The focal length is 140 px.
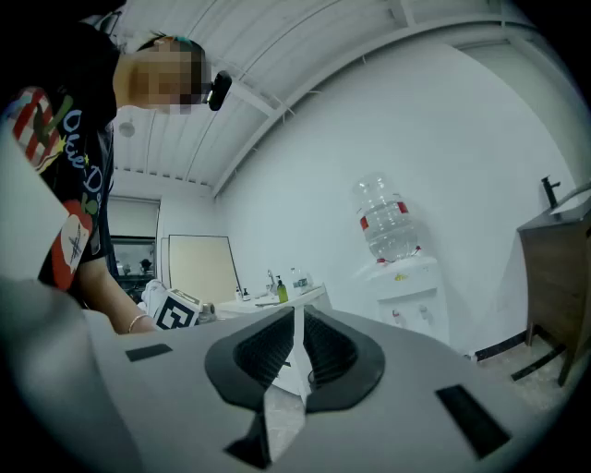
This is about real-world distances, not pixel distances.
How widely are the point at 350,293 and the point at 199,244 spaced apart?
2.030 metres

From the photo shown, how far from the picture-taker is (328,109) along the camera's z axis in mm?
993

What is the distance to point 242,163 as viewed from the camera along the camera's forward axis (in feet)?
6.357

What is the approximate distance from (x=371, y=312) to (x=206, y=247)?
214.2 cm

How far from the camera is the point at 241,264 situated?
186.9 cm

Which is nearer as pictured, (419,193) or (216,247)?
(419,193)

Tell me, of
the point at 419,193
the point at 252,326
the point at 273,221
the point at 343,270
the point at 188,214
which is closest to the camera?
the point at 252,326

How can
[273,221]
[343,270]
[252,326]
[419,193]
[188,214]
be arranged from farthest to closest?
[188,214] → [273,221] → [343,270] → [419,193] → [252,326]

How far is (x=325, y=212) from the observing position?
3.391 feet

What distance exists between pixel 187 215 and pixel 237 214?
90.4 cm

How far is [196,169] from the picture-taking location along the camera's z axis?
6.338 ft

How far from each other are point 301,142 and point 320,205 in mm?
687

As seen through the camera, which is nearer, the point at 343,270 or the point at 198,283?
the point at 343,270

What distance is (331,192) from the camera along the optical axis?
1.003m

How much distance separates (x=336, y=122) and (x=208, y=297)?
2397 mm

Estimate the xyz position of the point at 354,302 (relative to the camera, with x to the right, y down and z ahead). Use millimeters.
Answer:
(393, 456, 861)

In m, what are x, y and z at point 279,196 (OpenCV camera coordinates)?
(-0.172, -0.398, 1.371)

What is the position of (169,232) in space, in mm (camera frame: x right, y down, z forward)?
(-1876, -51, 1645)

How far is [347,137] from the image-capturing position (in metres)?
0.901

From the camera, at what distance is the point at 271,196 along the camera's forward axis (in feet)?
4.748

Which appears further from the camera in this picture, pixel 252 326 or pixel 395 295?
pixel 395 295

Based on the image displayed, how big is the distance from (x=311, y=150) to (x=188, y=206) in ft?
7.048

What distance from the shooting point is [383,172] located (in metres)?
0.756
